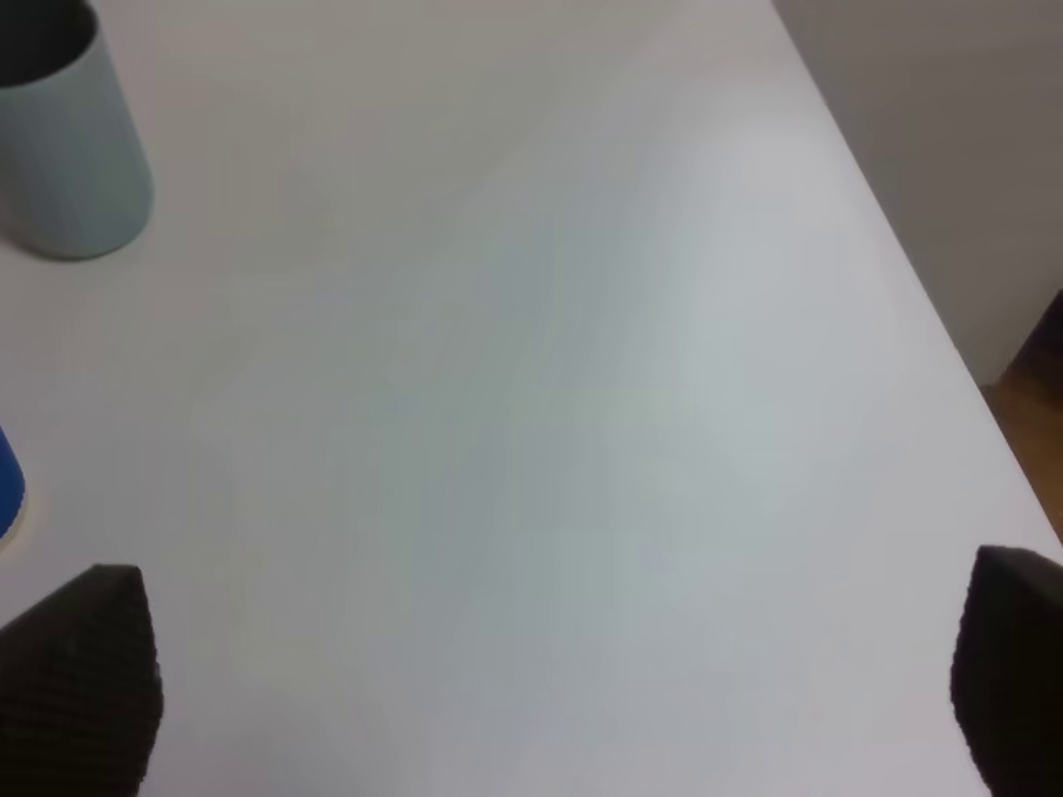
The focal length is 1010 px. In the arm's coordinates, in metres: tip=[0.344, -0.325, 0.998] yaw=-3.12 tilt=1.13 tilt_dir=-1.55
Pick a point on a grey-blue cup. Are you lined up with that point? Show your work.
Grey-blue cup: pixel (75, 178)
Going straight down, the gripper lands: below the picture
Offset right in the picture ≈ -0.185 m
Offset up in the picture ≈ 0.307 m
Picture right, in the arm's axes = (cos(yaw), sin(yaw)) = (cos(-3.12), sin(-3.12)) = (-1.000, -0.022)
Picture up, in the arm's axes = (-sin(yaw), cos(yaw)) = (0.022, -1.000)
Move = offset right × picture right + offset up × picture up = -0.185 × (-1.000, -0.022) + 0.307 × (0.022, -1.000) = (0.192, -0.303) m
New position = tip + move = (0.344, -0.325) + (0.192, -0.303) = (0.536, -0.628) m
Length of the move = √(0.192² + (-0.303)²) = 0.359 m
Lined up (within 0.02 m)? 0.359 ≥ 0.02, so no
